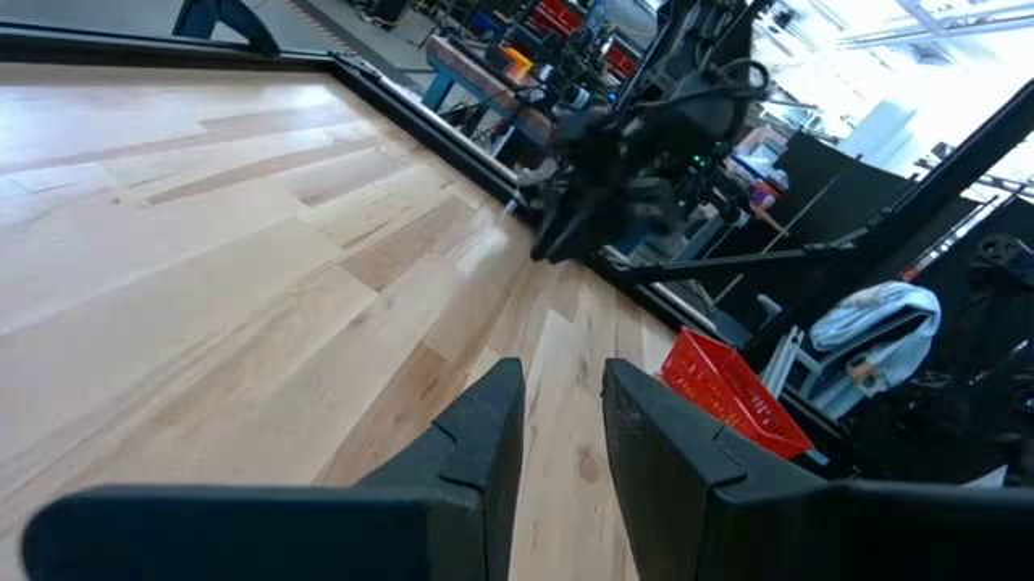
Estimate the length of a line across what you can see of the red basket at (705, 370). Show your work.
True size ≈ 16.3 cm
Opposite edges: (673, 350), (803, 434)
Size in pixels = √((803 − 673)² + (434 − 350)²) = 155 px
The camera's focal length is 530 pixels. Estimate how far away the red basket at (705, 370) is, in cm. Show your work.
Depth = focal length × true size ÷ size in pixels = 530 × 16.3 ÷ 155 = 55.7 cm
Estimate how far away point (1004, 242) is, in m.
0.734
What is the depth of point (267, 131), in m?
0.472
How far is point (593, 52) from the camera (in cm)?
255.1
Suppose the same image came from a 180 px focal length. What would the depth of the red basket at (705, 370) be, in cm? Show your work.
Depth = focal length × true size ÷ size in pixels = 180 × 16.3 ÷ 155 = 18.9 cm
